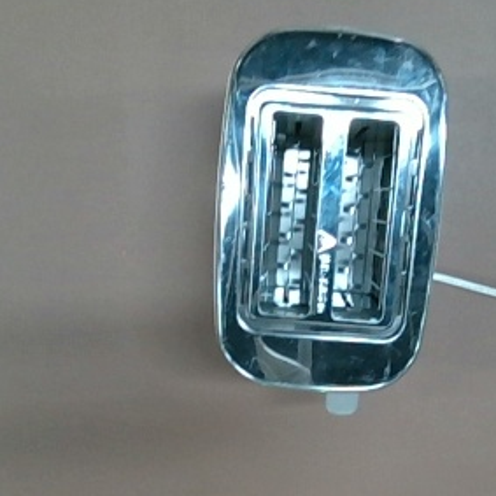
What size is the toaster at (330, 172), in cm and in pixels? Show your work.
True span ≈ 24.6 cm
Edges: (313, 390), (342, 31)
Span in the image = √((342 − 313)² + (390 − 31)²) = 360 px
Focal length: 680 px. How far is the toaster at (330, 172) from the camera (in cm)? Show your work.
Depth = focal length × true span ÷ span in the image = 680 × 24.6 ÷ 360 = 46.5 cm
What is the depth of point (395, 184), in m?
0.469
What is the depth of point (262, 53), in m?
0.448
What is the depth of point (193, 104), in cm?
62.7
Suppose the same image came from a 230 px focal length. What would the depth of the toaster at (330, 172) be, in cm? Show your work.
Depth = focal length × true span ÷ span in the image = 230 × 24.6 ÷ 360 = 15.7 cm
